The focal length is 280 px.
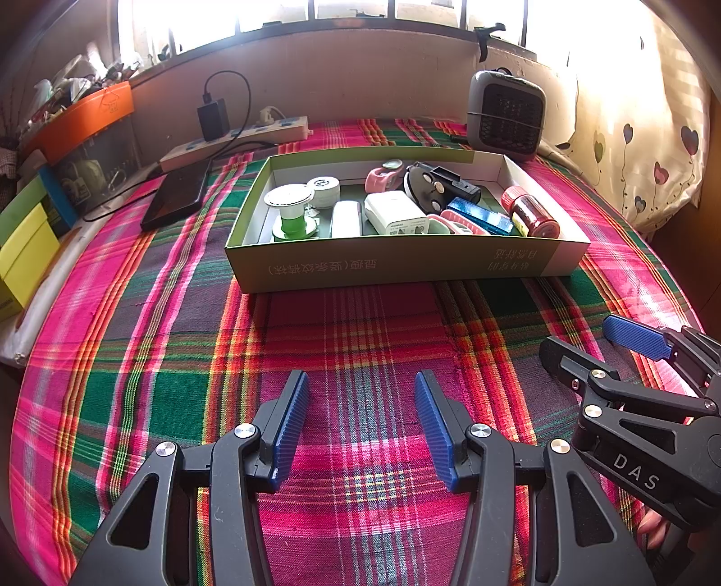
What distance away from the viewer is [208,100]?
308 millimetres

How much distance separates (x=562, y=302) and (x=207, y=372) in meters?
0.23

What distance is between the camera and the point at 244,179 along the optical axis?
27.0cm

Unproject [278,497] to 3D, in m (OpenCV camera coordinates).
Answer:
(-0.034, 0.080, 0.093)

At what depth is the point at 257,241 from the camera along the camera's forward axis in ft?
0.62

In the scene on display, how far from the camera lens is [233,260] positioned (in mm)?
138

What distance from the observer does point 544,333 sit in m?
0.14

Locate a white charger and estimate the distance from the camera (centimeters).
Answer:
(397,217), 17.4 centimeters

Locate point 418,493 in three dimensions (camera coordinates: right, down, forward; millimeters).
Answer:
(24, 78, 95)

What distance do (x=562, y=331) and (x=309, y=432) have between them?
0.16 meters

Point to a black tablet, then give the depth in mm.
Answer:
(176, 199), 244 mm

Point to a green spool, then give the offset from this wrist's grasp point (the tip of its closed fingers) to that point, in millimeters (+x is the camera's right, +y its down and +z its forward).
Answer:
[291, 212], offset (-46, -97, 43)

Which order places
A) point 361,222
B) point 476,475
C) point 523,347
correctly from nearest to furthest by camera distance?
point 476,475 → point 523,347 → point 361,222

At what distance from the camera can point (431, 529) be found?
0.08m

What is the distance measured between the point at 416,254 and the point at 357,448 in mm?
102

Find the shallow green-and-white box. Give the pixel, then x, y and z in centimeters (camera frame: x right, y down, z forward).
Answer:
(397, 271), at (2.1, -2.0, 15.5)

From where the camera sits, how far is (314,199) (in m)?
0.21

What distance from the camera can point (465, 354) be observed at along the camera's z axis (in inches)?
5.36

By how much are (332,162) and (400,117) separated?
1.079ft

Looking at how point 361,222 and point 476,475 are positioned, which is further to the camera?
point 361,222

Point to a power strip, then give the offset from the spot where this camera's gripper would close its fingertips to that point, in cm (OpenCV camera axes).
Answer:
(249,134), offset (-16.9, -29.8, 21.1)

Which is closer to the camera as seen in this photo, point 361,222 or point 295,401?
point 295,401

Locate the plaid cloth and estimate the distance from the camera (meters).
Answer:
(361, 343), 0.142 meters
